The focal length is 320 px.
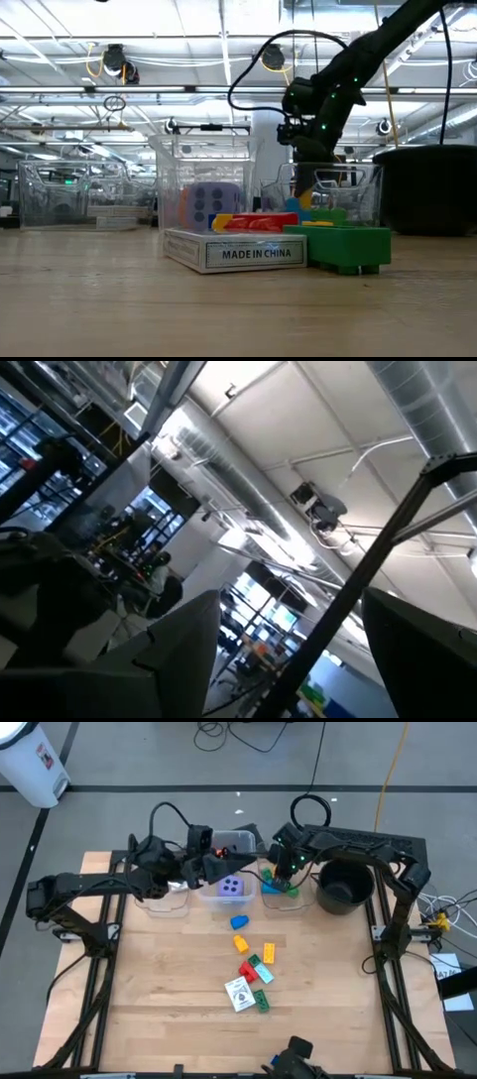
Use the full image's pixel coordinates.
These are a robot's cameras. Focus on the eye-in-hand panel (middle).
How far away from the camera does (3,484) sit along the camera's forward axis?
4.71 m

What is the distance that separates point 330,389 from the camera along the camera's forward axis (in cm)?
258.0

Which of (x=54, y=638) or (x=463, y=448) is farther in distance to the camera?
(x=463, y=448)

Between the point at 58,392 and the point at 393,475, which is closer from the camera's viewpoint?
the point at 393,475

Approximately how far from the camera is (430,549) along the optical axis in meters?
3.32

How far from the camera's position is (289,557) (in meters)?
5.07

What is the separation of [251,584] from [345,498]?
2138 millimetres

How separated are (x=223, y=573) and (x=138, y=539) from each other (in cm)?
182.9

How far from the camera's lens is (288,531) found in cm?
452.2

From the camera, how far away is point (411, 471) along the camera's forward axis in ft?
8.71

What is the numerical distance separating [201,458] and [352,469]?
84.34 inches

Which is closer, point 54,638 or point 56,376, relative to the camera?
point 54,638

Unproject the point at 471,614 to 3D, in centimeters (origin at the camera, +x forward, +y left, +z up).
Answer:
(357.2, -274.0, -88.3)

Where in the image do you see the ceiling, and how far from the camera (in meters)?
(395, 577), 4.167 meters

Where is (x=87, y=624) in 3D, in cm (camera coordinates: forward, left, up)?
(42.5, 19.4, -10.9)

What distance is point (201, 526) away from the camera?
5.05 metres

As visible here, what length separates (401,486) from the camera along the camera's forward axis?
287.2 centimetres

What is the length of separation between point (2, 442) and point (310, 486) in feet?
14.09
